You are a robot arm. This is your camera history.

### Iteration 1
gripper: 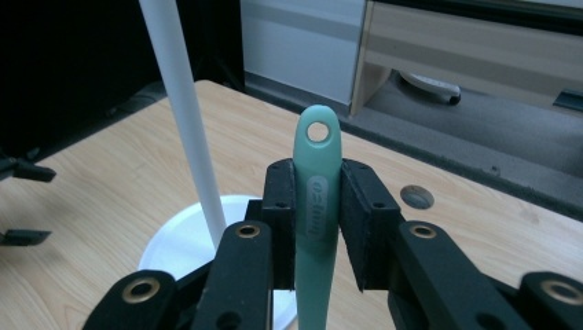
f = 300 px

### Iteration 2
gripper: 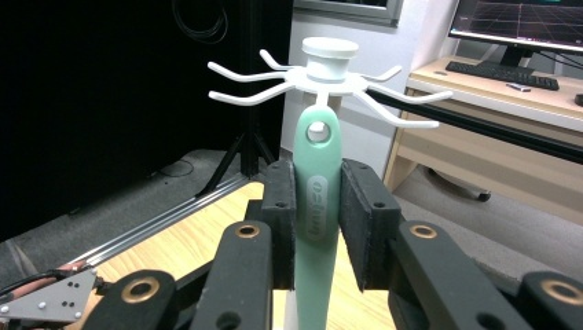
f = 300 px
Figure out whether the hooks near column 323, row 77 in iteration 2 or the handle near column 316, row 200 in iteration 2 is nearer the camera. The handle.
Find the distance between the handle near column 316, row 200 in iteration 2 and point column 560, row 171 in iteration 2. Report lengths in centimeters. ~148.3 cm.
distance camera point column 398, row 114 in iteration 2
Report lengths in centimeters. ~145.5 cm.
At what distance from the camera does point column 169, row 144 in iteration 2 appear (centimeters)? ~161.4 cm.
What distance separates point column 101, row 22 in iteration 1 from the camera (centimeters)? ~129.9 cm.
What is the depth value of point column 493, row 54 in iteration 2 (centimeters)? ~175.8 cm.
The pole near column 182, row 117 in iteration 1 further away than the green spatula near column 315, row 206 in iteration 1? Yes.
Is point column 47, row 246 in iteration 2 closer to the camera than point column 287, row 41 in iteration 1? Yes.
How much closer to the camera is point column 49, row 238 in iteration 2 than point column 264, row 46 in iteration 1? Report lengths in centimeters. 45.4 cm.
